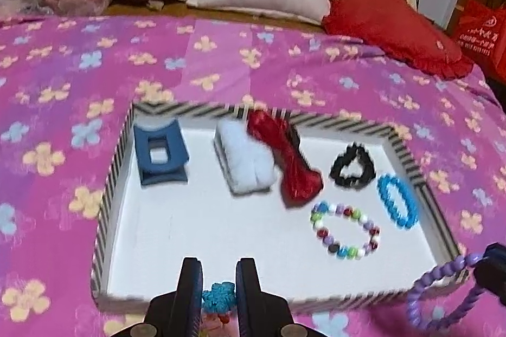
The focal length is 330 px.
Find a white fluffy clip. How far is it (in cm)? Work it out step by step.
Pixel: (245, 163)
Edge pixels: (232, 119), (258, 192)
Span in pixels = √((258 - 232)² + (192 - 119)²) = 77 px
True span ≈ 7.8 cm
Distance from the camera = focal length × true span / span in pixels = 330 × 7.8 / 77 = 33.4 cm
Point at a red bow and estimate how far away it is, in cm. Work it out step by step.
Pixel: (286, 160)
Edge pixels: (260, 109), (309, 202)
Span in pixels = √((309 - 260)² + (202 - 109)²) = 105 px
True span ≈ 10.8 cm
Distance from the camera = focal length × true span / span in pixels = 330 × 10.8 / 105 = 33.9 cm
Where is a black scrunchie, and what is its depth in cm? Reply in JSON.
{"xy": [352, 166], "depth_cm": 37.9}
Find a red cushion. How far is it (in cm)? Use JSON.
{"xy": [393, 27], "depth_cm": 69.5}
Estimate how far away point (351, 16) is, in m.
0.76
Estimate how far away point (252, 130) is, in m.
0.32
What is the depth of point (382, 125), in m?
0.39
